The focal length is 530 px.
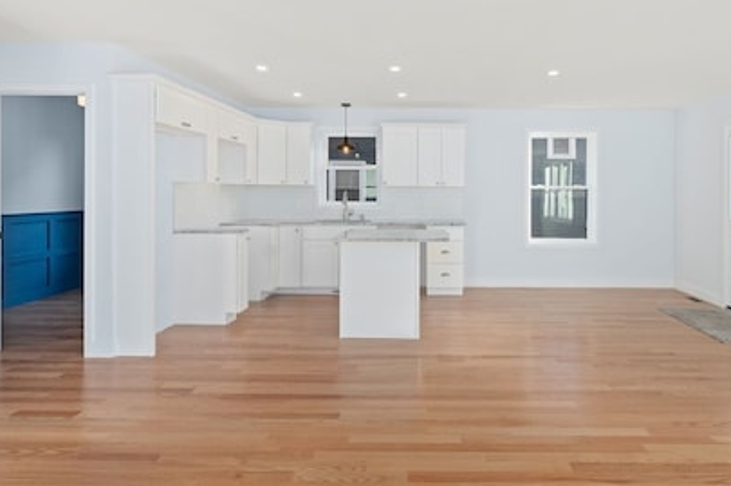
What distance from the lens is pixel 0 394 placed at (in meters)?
3.52

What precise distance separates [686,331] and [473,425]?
297 centimetres

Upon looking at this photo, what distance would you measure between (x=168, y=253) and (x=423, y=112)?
12.2 ft

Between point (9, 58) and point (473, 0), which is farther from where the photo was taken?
point (9, 58)

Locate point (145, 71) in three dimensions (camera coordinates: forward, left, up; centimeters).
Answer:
(447, 181, 144)

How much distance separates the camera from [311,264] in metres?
6.67

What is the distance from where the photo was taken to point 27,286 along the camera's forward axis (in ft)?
20.9

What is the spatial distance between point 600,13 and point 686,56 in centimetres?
149

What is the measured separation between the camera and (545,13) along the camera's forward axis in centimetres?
312

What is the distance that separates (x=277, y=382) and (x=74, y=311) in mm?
3330

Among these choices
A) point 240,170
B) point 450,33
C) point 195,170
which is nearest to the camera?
point 450,33

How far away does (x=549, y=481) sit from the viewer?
2.28 m

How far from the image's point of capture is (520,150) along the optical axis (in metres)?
6.91

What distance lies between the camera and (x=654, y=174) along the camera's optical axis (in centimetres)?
675

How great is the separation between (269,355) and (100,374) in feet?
3.74

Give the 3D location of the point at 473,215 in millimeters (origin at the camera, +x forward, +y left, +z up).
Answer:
(7029, -1486, 376)

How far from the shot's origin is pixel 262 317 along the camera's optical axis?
556 cm

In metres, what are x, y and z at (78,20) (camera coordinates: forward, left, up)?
(3.61, 1.90, 1.49)

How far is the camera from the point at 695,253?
619 centimetres

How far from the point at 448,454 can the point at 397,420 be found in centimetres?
47

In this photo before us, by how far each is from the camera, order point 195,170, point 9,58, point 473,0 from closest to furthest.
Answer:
point 473,0 → point 9,58 → point 195,170

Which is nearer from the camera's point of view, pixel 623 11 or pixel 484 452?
pixel 484 452

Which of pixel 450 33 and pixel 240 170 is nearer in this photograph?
pixel 450 33
